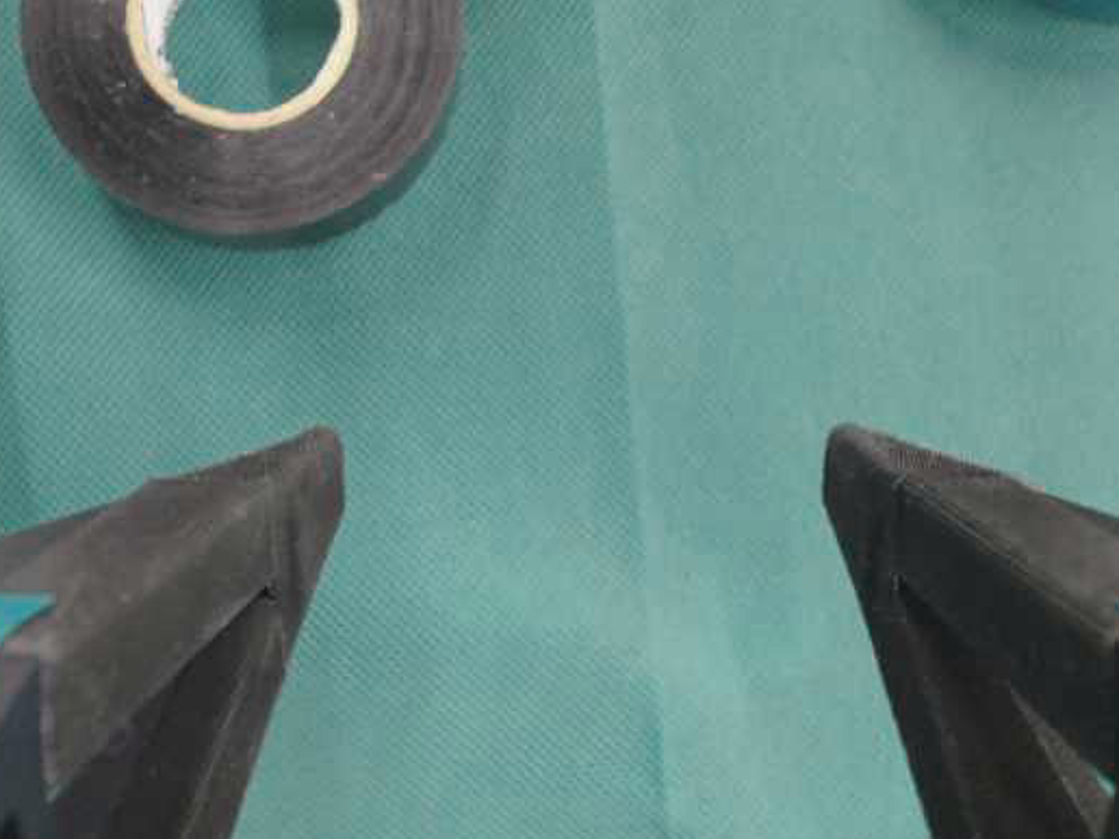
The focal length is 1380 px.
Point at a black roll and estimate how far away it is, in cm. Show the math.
Position in the image: (306, 161)
Opposite edges: (29, 66), (456, 66)
Apparent span = 456 - 29 = 427 px
Physical span: about 6.8 cm
Distance = focal length * physical span / apparent span = 1380 * 6.8 / 427 = 22.0 cm
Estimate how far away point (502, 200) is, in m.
0.24
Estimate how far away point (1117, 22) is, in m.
0.25
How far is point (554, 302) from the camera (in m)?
0.24
